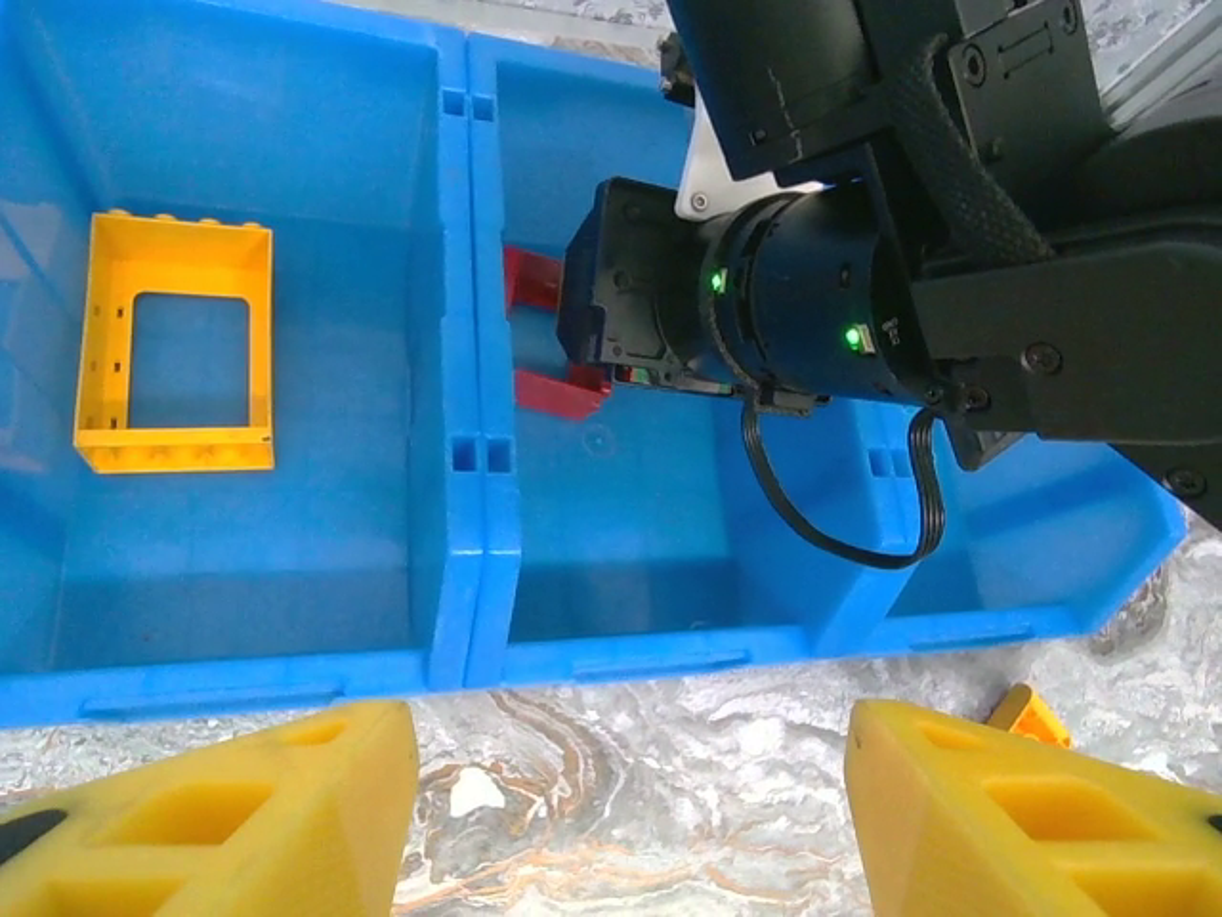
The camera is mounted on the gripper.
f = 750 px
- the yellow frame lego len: 10 cm
